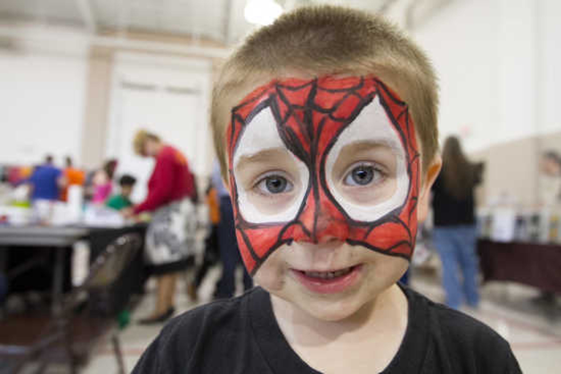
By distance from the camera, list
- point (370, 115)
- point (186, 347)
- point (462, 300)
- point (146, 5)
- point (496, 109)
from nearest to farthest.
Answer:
point (370, 115)
point (186, 347)
point (462, 300)
point (496, 109)
point (146, 5)

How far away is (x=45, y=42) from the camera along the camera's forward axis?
6.20 meters

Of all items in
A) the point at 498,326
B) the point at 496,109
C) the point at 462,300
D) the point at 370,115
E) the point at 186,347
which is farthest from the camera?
the point at 496,109

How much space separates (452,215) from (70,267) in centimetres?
277

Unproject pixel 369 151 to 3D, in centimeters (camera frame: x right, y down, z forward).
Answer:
(12, -5, 49)

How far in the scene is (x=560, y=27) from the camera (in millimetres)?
3025

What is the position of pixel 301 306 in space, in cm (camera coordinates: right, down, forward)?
(3, 17, 50)

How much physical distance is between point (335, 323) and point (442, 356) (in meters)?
0.17

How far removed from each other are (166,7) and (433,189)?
5.26 meters

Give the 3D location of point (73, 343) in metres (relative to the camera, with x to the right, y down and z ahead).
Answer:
(-0.83, 0.63, 1.40)

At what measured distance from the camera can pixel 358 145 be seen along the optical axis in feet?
1.57

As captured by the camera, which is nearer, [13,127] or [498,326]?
[498,326]

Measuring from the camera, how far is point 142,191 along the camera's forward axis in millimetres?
6430

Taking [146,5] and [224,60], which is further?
[146,5]

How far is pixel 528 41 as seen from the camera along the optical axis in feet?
10.8

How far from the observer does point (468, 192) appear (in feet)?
7.79

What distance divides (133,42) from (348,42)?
6711 millimetres

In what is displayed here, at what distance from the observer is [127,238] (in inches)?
56.8

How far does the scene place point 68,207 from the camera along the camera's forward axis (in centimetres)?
209

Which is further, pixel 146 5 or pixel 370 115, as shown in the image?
pixel 146 5

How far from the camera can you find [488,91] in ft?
12.2

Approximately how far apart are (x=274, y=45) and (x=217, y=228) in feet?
6.98

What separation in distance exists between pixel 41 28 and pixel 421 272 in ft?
23.9
